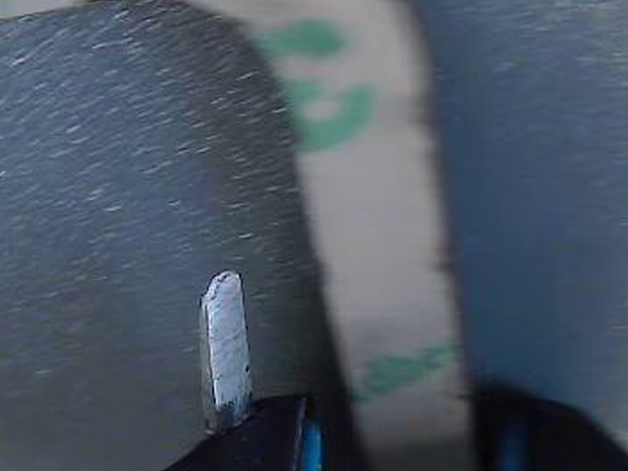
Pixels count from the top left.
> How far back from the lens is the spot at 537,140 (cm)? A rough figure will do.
11 cm
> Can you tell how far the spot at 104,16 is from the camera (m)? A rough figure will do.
0.11 m
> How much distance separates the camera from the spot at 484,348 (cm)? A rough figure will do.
12 cm
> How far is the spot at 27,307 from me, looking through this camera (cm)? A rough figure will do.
13 cm
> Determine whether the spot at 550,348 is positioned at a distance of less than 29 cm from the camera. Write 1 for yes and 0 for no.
1
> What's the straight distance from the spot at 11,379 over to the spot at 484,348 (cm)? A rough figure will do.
5 cm
